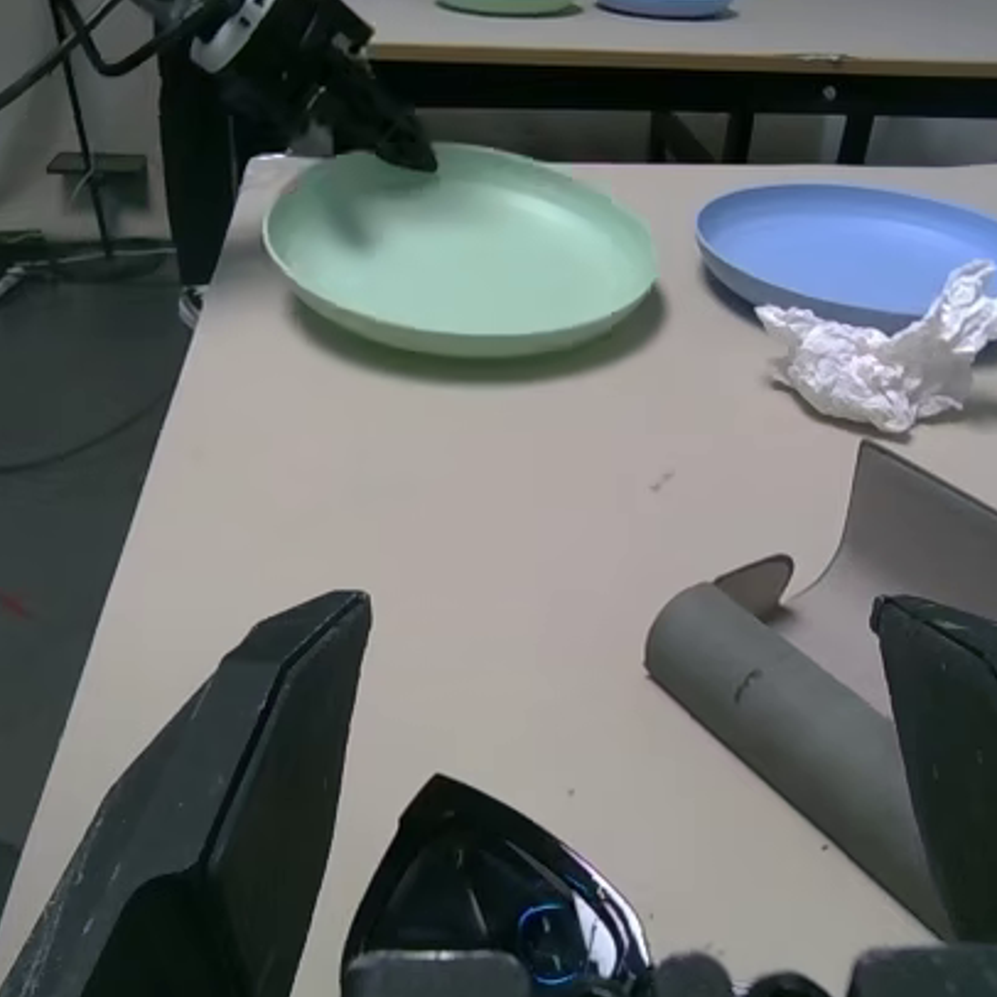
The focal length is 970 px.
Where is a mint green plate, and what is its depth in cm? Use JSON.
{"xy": [492, 254], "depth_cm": 52.4}
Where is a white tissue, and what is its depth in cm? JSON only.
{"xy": [858, 374], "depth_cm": 38.9}
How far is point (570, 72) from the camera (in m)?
1.06
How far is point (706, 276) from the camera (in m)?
0.52
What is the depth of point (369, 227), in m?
0.51
